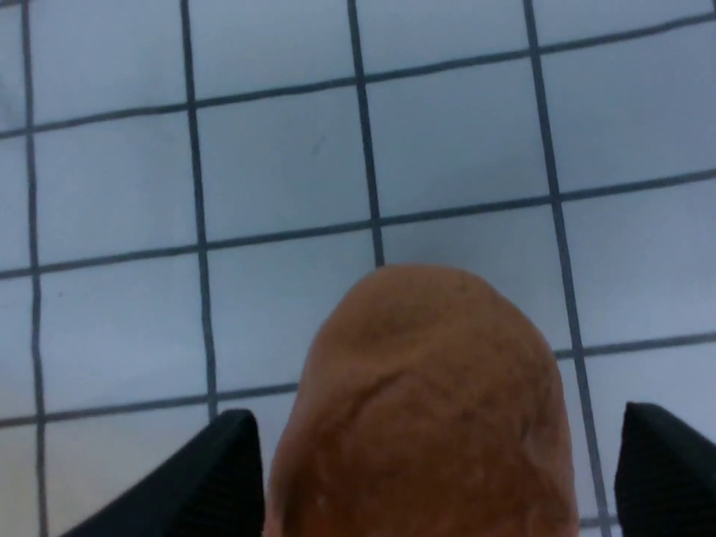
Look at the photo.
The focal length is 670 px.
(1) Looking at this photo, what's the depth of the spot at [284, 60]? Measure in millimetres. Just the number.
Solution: 188
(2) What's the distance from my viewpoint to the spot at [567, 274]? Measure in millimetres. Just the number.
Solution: 167
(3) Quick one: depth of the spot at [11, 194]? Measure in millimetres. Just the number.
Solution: 196
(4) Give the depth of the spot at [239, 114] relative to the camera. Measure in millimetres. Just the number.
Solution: 188
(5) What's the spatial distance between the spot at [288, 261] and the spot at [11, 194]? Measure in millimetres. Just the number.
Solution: 80
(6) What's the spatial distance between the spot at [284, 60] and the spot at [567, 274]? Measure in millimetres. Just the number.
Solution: 95
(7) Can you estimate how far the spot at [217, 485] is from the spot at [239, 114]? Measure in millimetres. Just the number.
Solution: 116
